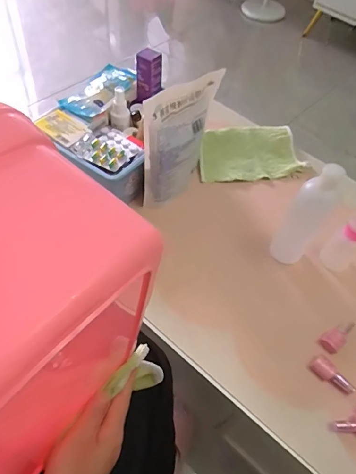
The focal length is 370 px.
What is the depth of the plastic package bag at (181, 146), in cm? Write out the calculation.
Opposite edges: (224, 69), (144, 205)
Physical size ~ 30.0 cm
Size in the image = sqrt((224 - 144)**2 + (205 - 69)**2) = 158 px
Depth = focal length * physical size / size in the image = 370 * 30.0 / 158 = 70.3 cm
